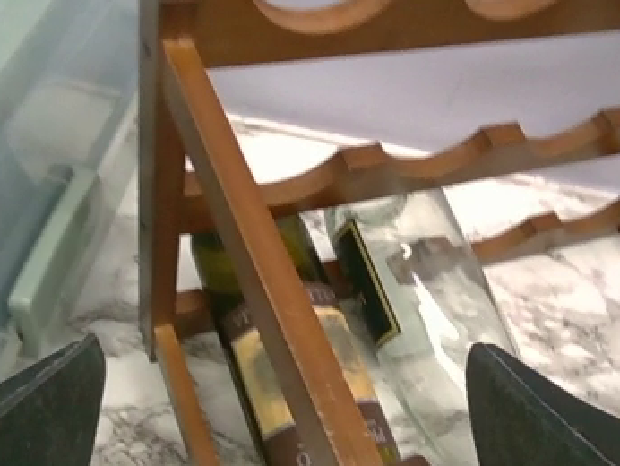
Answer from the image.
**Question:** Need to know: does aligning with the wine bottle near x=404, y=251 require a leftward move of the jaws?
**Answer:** no

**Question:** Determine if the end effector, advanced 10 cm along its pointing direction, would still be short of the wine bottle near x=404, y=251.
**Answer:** yes

